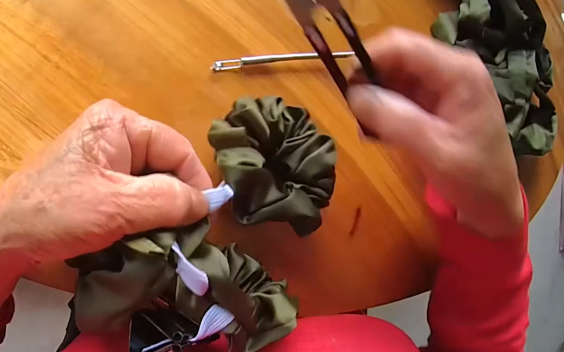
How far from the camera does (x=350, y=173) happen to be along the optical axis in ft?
0.87

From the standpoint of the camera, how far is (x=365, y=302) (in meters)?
0.27

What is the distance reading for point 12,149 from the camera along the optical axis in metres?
0.17

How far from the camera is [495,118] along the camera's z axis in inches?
5.73

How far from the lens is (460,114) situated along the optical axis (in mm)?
149

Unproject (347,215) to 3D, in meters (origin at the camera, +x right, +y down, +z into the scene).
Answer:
(0.050, 0.028, 0.261)

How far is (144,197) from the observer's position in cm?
13.2

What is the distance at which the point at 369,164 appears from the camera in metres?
0.27

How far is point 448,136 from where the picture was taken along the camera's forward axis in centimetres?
15.1

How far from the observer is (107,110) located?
13.7cm
